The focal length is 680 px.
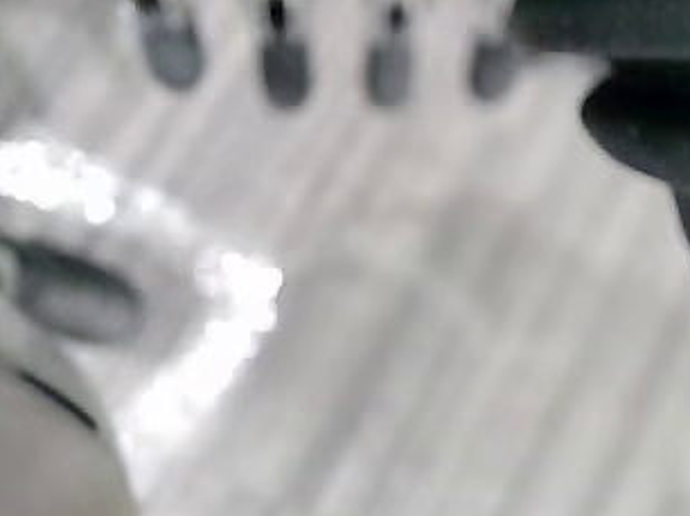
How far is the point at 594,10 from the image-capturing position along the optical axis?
63mm

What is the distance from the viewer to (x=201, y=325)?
56.3 centimetres

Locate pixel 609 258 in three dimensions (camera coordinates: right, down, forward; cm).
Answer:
(25.7, 0.0, 68.1)

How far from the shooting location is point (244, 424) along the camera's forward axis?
1.887 feet

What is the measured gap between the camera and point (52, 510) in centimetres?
14.3

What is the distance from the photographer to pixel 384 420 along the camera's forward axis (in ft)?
2.015

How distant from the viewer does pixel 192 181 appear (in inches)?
21.93

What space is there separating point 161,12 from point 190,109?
1.442 ft

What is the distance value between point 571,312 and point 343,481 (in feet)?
0.884

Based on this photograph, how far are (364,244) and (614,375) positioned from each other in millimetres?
288

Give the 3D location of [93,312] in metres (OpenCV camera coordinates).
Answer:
(-0.201, 0.043, 0.536)

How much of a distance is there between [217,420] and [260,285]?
0.118m

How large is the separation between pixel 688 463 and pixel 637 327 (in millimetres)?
152

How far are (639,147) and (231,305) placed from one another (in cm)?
51.7

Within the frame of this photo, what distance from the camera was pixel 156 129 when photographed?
54.7cm

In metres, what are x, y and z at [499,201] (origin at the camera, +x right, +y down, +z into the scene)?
(0.143, -0.053, 0.642)

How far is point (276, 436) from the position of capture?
1.916 feet

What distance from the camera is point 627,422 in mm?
694
